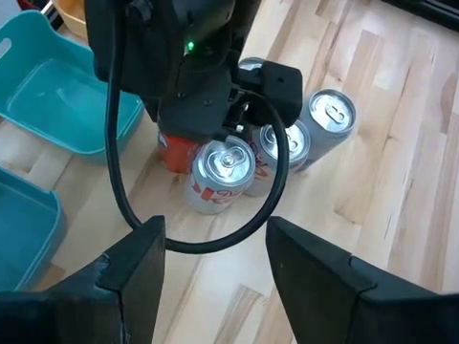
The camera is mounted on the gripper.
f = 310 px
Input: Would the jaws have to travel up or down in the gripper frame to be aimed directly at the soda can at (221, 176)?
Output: down
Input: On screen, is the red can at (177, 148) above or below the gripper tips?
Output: above
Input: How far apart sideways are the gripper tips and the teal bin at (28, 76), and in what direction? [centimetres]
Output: 24.4 centimetres left
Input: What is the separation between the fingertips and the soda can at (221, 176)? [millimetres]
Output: 195 millimetres
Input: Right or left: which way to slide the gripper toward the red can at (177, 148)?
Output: left
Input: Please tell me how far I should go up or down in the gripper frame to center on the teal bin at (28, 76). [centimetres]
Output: 3.7 centimetres up
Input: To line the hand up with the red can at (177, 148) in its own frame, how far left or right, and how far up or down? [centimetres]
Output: 2.4 centimetres left, then 3.3 centimetres down
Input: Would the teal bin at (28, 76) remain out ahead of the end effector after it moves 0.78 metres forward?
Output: no
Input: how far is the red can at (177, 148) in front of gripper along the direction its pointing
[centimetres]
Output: 23.3 centimetres
